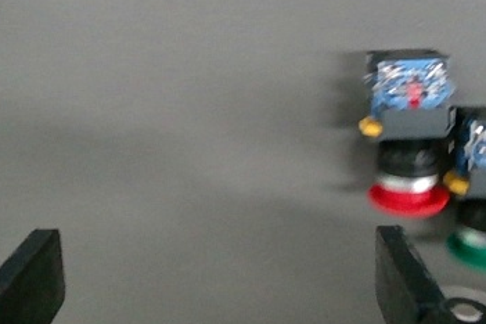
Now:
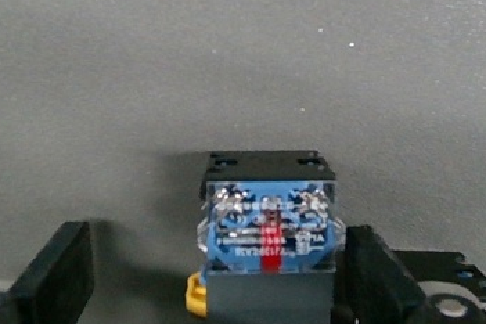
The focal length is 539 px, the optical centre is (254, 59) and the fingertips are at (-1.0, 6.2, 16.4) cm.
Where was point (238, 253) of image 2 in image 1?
[395, 99]
